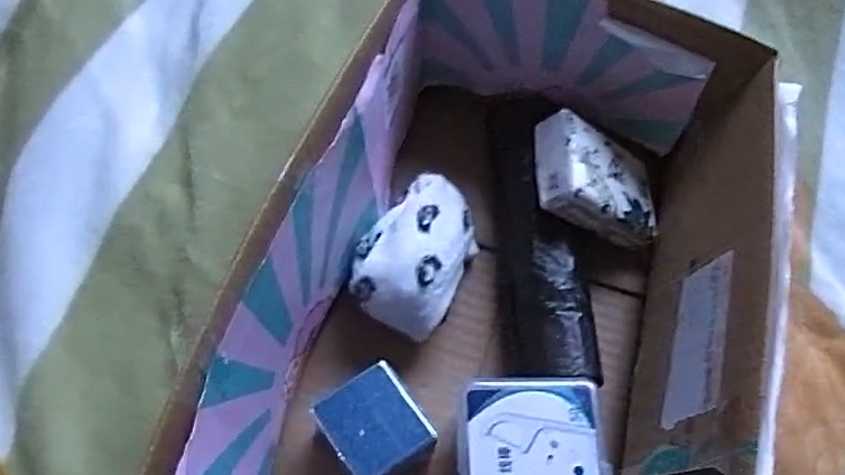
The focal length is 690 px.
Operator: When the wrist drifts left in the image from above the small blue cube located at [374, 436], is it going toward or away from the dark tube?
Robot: Away from
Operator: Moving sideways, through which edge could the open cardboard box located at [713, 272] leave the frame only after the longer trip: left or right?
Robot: Left
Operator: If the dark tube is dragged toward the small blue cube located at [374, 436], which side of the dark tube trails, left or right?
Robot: Right
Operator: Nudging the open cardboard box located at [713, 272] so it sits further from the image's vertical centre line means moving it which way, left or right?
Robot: Right
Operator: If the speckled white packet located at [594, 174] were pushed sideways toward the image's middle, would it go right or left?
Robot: Left
